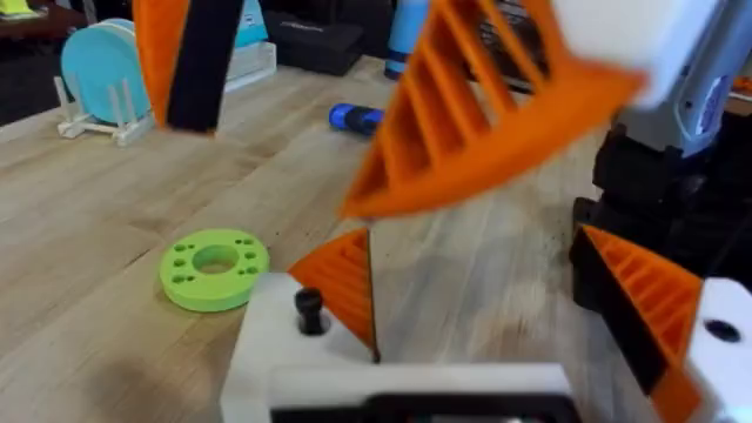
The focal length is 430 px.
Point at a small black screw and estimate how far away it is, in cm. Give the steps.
Position in the image: (308, 311)
Endpoints: (307, 286), (311, 334)
Apparent size = √((311 - 307)² + (334 - 286)²) = 48 px
Physical size ≈ 1.5 cm
Depth = focal length · physical size / apparent size = 430 · 1.5 / 48 = 13.4 cm
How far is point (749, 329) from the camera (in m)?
0.153
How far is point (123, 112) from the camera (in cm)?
55.9
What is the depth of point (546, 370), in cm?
10.4
